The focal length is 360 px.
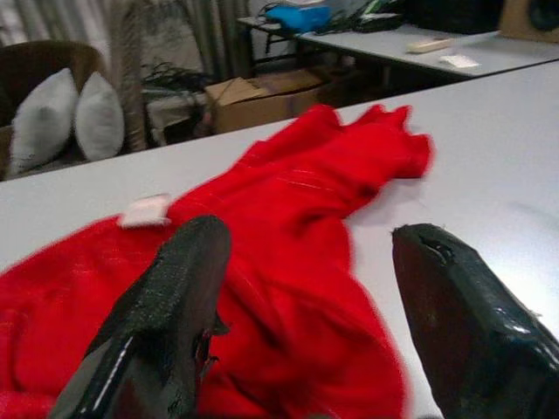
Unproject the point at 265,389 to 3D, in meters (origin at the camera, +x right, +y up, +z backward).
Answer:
(-0.008, -0.079, -0.153)

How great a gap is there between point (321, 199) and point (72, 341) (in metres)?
0.19

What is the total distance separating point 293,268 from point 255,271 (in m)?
0.02

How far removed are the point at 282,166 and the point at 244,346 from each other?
0.803ft

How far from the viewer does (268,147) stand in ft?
1.31

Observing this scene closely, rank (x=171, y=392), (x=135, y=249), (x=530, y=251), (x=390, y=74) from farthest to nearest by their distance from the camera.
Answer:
(x=390, y=74)
(x=530, y=251)
(x=135, y=249)
(x=171, y=392)

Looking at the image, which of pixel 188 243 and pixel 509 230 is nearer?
pixel 188 243

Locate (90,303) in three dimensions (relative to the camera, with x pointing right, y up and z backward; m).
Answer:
(-0.091, -0.045, -0.165)

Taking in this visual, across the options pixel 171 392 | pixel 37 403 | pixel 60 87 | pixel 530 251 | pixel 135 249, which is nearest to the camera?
pixel 171 392

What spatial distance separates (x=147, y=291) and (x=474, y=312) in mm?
60

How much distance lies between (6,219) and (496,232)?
1.559 feet

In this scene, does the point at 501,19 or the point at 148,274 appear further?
the point at 501,19

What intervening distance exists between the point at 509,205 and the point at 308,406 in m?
0.27

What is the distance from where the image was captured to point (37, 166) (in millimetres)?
1013

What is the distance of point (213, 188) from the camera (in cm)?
35.0

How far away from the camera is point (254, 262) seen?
18.2cm

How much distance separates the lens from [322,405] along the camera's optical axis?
152mm

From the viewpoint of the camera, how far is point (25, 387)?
0.14 m

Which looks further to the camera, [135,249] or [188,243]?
[135,249]

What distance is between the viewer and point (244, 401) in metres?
0.15

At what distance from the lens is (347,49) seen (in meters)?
0.96

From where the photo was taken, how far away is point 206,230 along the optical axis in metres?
0.09

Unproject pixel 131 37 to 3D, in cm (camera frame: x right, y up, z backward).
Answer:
(-42.2, 47.6, -97.3)
